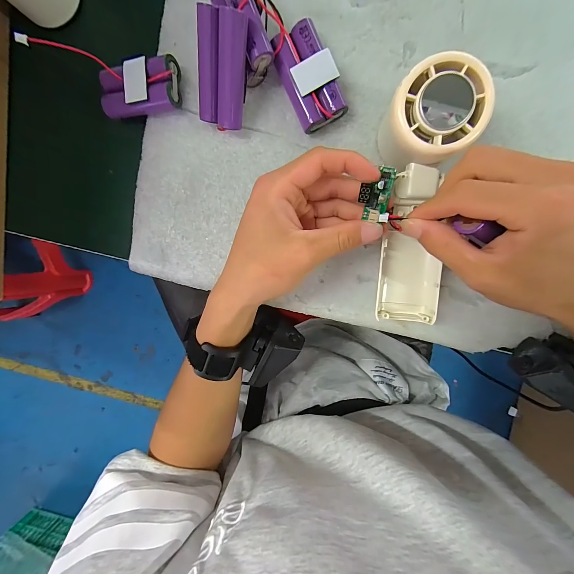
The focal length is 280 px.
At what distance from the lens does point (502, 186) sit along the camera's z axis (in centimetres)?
14.2

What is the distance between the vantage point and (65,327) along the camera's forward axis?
108.1 cm

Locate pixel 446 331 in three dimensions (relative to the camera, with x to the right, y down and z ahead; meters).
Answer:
(0.130, 0.037, 0.229)

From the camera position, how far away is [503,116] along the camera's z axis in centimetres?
20.6

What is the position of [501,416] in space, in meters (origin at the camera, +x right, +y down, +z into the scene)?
(0.733, 0.440, 0.953)

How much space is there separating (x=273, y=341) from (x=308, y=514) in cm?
12.1

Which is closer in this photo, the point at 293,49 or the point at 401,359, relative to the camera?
the point at 293,49

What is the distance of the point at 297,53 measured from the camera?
0.201m

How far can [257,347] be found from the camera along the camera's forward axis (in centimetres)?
23.9

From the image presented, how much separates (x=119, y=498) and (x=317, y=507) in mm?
160

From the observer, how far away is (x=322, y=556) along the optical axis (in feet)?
0.543

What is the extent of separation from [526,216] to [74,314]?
4.370ft

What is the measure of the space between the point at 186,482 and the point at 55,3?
420mm

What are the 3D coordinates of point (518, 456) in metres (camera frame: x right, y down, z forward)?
(0.204, 0.150, 0.247)

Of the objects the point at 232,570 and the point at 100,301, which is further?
the point at 100,301

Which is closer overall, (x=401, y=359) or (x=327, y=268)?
(x=327, y=268)

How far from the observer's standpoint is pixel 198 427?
24.9 cm

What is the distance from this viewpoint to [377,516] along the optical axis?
0.196 meters

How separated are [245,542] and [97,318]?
1.137m

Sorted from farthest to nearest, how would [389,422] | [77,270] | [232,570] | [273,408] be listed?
[77,270] → [273,408] → [389,422] → [232,570]

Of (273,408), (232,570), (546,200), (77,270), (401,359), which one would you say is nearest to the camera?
(546,200)

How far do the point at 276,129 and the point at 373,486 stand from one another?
0.962 ft

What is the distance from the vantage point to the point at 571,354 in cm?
20.0
